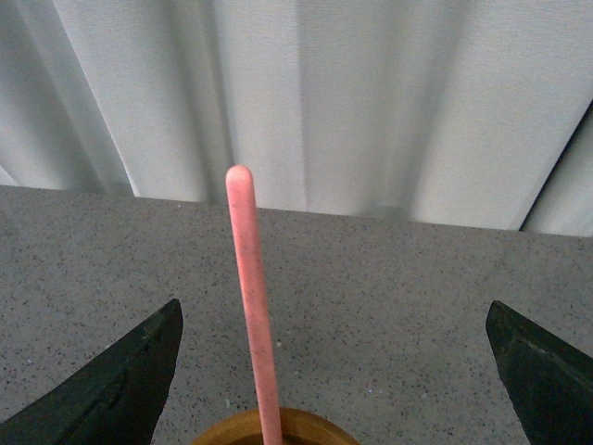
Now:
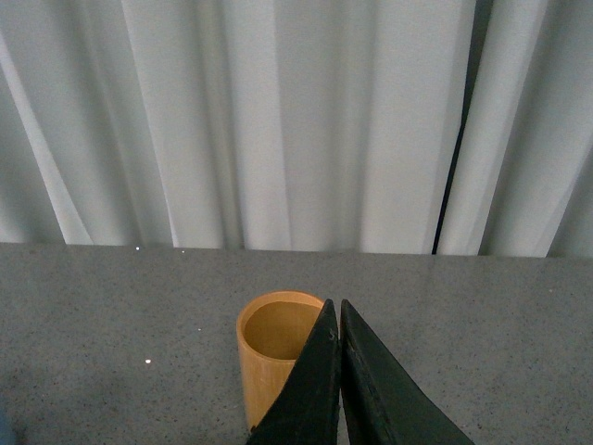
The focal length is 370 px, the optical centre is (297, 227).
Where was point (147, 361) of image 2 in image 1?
hidden
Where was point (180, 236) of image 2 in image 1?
[140, 184]
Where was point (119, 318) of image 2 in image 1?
[25, 327]
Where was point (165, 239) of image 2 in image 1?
[124, 184]
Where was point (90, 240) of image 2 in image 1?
[13, 181]
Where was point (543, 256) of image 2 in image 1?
out of view
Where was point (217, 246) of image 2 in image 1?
[194, 199]
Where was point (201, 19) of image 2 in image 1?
out of view
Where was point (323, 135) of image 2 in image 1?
[374, 17]
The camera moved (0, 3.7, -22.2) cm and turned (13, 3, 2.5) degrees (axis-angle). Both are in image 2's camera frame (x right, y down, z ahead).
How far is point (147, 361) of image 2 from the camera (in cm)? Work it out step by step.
In image 1: hidden, so can't triangulate
Depth ≈ 42.7 cm
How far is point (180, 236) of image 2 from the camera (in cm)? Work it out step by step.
In image 1: (140, 184)
Lens distortion: small
Corrected for the turn = (140, 184) rotated by (-13, -3, -2.5) degrees = (116, 276)
Shift in x = 116 - 180 = -64 px
Pixels from centre = 116 - 297 = -181 px
Depth = (focal length · move right - pixels from centre · move ahead) / shift = (370 · 0 - (-181) · (-22.2)) / (-64) = (0 - 4018.2) / (-64) = -4018.2 / (-64) = 62.8 cm
